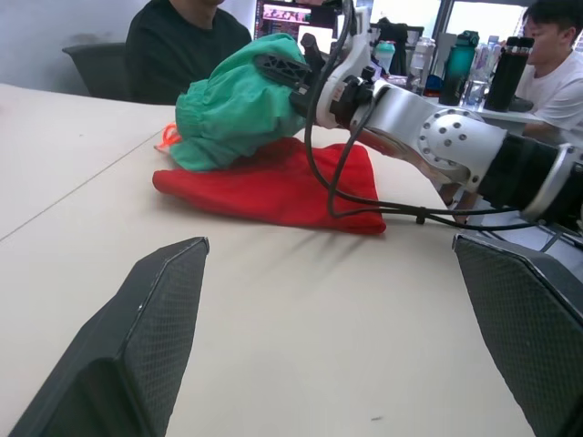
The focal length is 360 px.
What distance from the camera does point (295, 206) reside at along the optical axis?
1.129 ft

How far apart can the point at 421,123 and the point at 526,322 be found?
0.897 ft

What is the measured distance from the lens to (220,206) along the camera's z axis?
329 mm

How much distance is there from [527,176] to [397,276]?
0.131 m

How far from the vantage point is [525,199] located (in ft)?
0.944

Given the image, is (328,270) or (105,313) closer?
(105,313)

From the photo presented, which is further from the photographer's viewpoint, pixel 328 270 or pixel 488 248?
pixel 328 270

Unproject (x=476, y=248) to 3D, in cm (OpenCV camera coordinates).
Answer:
(4.7, 0.8, 9.0)

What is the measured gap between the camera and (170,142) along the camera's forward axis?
451 millimetres

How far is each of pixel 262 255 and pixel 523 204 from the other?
0.217 metres

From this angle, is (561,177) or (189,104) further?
(189,104)

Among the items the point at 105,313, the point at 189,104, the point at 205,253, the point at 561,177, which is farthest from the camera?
the point at 189,104

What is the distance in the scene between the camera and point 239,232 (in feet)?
1.022

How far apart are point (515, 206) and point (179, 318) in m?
0.305

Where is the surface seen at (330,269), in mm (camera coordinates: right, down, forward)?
(31, 41, 281)

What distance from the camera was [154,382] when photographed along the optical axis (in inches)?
2.54

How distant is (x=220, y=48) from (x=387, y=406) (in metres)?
0.947

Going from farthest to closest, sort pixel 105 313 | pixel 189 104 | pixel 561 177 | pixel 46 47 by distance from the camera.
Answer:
pixel 46 47 > pixel 189 104 > pixel 561 177 > pixel 105 313

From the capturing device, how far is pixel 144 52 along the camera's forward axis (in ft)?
2.843

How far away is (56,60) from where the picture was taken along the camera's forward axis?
0.858 meters

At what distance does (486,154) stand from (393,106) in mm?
88

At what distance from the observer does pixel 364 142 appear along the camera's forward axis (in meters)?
0.362

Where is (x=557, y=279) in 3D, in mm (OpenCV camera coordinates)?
(51, 12, 67)
